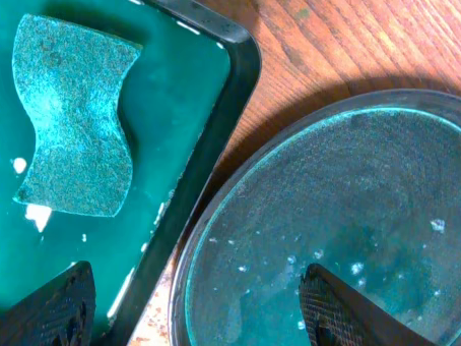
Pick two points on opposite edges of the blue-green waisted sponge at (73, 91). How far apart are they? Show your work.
Actual size: about 11.3 cm
Edges: (64, 212), (79, 25)
Size in pixels = sqrt((79 - 64)^2 + (212 - 25)^2) = 188 px
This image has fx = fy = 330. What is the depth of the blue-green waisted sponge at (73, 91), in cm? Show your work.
Distance from the camera = focal length * actual size / size in pixels = 330 * 11.3 / 188 = 19.8 cm
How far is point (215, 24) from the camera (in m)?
0.206
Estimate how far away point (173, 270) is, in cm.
27.0
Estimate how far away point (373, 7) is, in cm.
24.2
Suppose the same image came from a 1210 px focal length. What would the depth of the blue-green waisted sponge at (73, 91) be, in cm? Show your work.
Distance from the camera = focal length * actual size / size in pixels = 1210 * 11.3 / 188 = 72.7 cm
